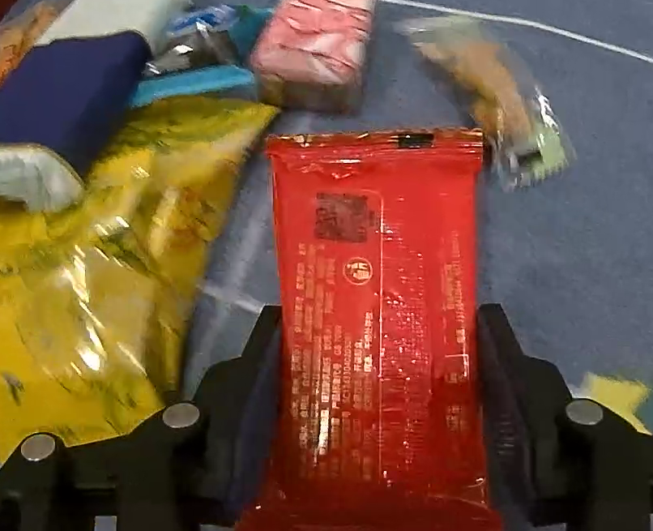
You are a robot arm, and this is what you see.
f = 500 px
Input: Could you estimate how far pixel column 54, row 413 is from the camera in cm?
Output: around 11.3 centimetres
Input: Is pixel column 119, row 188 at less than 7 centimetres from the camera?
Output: no
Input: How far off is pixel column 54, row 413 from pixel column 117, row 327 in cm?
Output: around 3.1 centimetres
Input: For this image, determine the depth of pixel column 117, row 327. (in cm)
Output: around 11.6 centimetres
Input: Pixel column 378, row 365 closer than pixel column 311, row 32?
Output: yes
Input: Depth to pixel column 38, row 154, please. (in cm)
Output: around 11.4 centimetres
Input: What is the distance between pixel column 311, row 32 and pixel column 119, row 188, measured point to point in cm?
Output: around 7.4 centimetres
